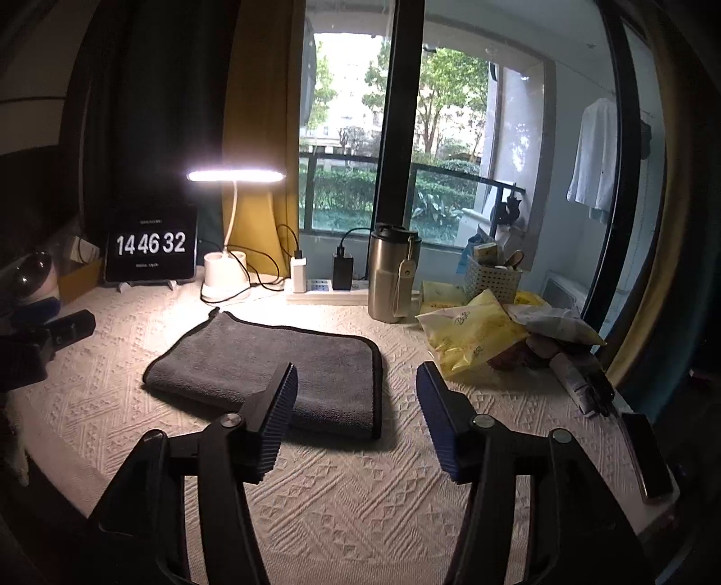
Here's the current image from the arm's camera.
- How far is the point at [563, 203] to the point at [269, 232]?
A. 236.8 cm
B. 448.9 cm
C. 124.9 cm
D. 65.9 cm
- A
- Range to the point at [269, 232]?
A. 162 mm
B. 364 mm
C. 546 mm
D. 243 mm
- C
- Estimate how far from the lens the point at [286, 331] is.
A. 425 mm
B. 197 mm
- A
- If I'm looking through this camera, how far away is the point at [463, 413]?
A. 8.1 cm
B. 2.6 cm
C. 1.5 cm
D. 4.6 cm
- A
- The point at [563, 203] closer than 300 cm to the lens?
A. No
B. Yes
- B
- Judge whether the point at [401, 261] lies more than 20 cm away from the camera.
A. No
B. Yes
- B
